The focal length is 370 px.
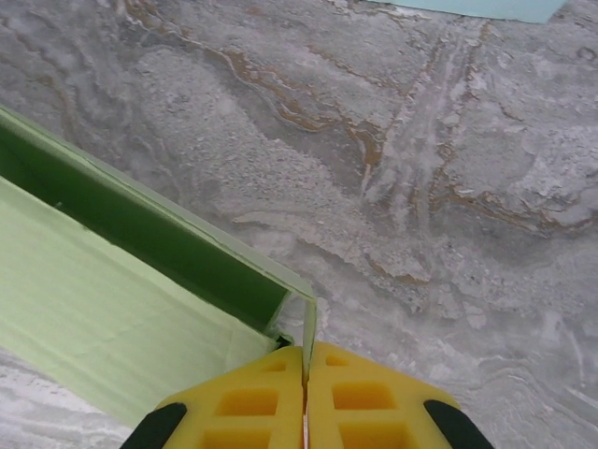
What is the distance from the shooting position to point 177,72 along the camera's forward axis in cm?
23.4

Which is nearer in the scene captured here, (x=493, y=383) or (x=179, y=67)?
(x=493, y=383)

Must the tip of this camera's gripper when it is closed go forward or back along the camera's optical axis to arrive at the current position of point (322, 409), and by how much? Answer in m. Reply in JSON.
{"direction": "back", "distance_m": 0.032}

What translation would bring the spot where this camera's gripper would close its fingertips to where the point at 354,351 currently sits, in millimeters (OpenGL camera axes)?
(29, -35, -110)

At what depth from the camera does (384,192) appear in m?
0.225

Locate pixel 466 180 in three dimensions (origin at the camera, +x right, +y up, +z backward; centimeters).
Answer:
(10.6, 2.8, -23.1)

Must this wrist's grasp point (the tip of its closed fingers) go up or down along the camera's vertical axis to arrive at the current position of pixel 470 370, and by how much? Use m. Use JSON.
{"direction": "down", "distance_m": 0.047}

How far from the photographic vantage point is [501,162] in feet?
0.772

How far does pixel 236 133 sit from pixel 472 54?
173mm

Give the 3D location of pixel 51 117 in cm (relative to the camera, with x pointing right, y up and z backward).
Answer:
(-15.2, 6.6, -22.1)

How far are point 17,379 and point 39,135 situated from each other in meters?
0.140

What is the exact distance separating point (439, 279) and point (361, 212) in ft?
0.199

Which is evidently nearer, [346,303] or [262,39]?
[346,303]

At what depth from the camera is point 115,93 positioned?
0.747ft

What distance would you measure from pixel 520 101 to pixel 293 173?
6.48 inches

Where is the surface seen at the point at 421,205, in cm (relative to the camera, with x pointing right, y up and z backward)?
(7.5, 1.2, -22.5)

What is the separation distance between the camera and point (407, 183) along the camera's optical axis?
8.95 inches

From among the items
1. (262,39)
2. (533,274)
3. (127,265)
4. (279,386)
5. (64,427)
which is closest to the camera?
(279,386)

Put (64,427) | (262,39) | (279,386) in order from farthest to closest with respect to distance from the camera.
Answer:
(262,39) > (64,427) > (279,386)

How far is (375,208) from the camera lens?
22.3 cm

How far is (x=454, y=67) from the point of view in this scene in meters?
0.249

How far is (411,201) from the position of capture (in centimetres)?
22.5

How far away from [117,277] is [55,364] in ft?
0.113

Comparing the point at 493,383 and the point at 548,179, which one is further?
the point at 548,179

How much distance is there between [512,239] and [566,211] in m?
0.043

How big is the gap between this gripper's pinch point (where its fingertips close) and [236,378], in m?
0.025

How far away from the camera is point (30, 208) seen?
0.104m
